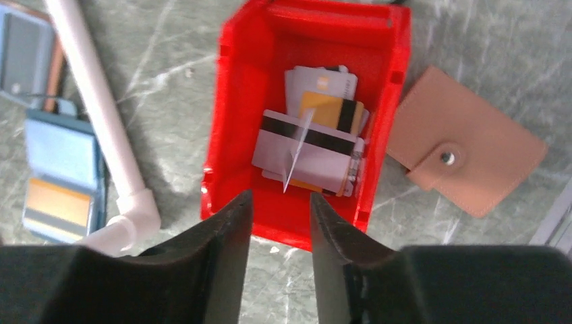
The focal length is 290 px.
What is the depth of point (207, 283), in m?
0.071
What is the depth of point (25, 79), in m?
0.319
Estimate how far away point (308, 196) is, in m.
0.264
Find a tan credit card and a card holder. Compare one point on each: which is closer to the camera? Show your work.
Tan credit card: at (338, 113), depth ~ 25.3 cm
Card holder: at (469, 153), depth ~ 22.1 cm
Depths: 22.1 < 25.3
Answer: card holder
